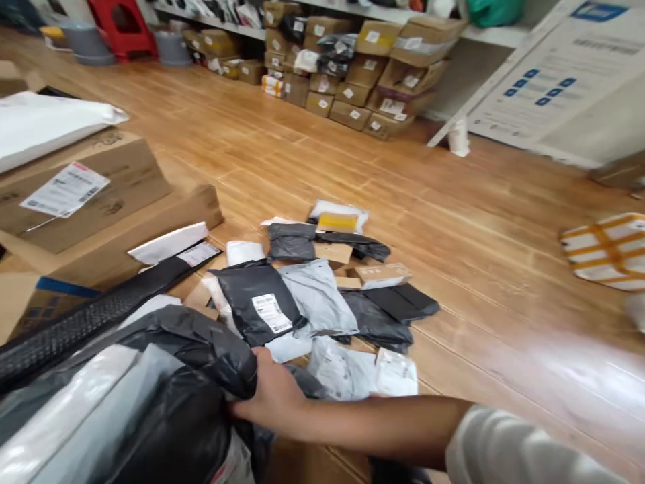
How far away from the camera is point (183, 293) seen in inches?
24.16

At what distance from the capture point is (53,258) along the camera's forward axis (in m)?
0.344

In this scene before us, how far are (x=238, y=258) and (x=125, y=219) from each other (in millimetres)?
347

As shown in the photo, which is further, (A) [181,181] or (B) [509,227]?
(B) [509,227]

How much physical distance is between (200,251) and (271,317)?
1.239 feet

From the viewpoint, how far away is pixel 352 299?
2.302ft

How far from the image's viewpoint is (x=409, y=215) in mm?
1168

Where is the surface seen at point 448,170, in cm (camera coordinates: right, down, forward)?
(78.4, -61.4, 155.0)

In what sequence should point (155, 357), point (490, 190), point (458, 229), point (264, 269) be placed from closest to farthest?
point (155, 357) < point (264, 269) < point (458, 229) < point (490, 190)

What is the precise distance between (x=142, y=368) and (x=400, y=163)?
160.7 cm

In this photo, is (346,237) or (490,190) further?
(490,190)

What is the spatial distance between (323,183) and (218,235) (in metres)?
0.626

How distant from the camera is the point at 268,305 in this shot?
0.563m

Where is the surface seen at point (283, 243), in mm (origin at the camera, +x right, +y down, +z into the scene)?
(-117, 5, 604)

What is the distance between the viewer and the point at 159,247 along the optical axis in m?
0.521

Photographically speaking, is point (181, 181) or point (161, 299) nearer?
point (161, 299)

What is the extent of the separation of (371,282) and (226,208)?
0.688 m

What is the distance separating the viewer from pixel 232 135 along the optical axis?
1151mm

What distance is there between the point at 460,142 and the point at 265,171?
4.585 ft

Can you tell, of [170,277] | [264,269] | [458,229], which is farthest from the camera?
[458,229]

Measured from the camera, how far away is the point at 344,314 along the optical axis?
608 mm

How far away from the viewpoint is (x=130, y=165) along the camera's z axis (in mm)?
376

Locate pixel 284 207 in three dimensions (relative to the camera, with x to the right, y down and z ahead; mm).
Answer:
(-172, -206, 925)
